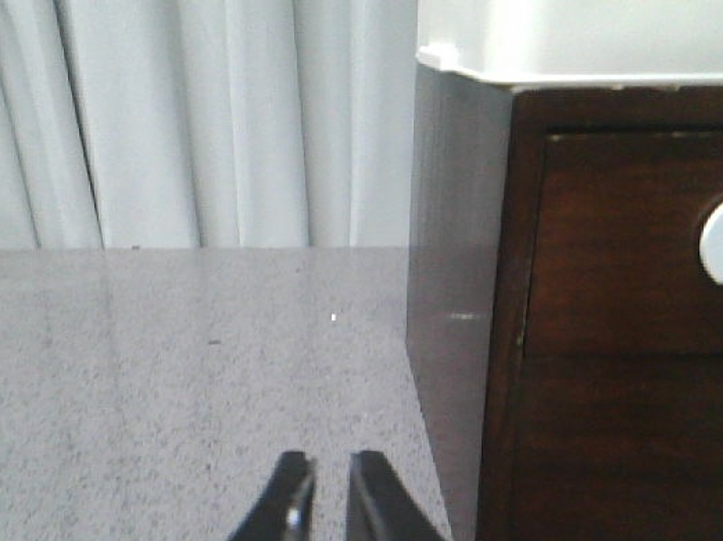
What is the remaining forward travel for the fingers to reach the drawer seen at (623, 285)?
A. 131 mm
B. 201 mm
A.
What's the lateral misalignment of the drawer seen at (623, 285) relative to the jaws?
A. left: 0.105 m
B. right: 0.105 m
B.
